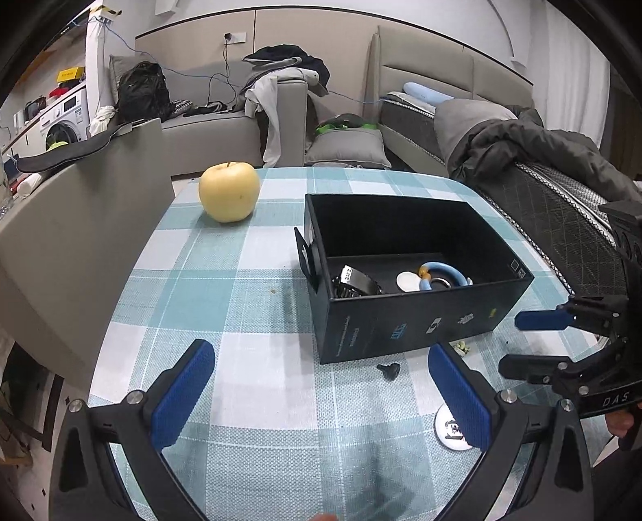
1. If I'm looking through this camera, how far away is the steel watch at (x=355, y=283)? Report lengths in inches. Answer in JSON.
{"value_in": 7.0}
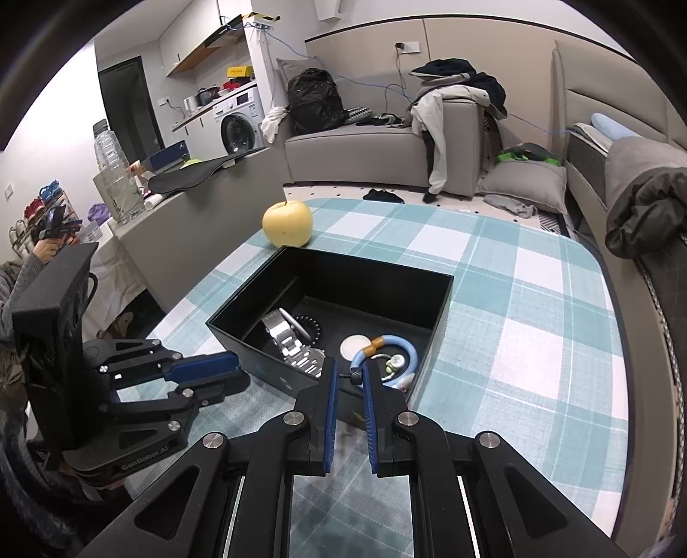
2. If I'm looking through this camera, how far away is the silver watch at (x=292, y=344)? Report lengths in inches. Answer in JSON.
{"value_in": 9.2}
